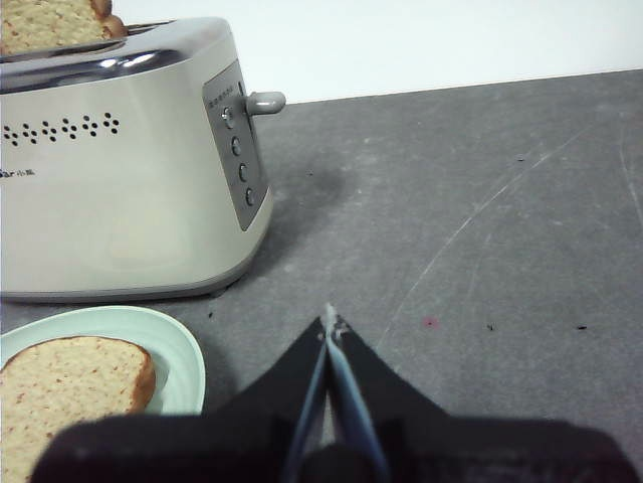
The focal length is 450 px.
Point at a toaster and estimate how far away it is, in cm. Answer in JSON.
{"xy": [135, 190], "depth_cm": 29.5}
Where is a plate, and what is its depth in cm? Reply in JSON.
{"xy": [171, 344], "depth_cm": 29.9}
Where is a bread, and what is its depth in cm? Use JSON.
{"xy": [58, 382], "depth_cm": 27.4}
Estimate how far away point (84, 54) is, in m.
0.276
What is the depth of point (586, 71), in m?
0.677
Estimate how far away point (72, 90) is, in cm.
26.0
